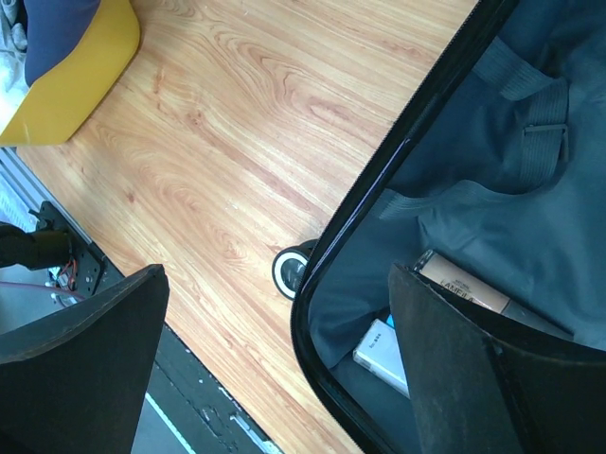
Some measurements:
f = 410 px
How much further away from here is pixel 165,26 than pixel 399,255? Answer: Roughly 17.3 cm.
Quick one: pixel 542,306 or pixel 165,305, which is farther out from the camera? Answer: The more distant is pixel 542,306.
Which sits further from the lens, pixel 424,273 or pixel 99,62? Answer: Pixel 99,62 is the farther one.
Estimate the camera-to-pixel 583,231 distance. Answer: 29.8 cm, roughly.
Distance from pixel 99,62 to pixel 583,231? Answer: approx 56.1 cm
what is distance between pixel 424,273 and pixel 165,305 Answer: I'd say 24.1 cm.
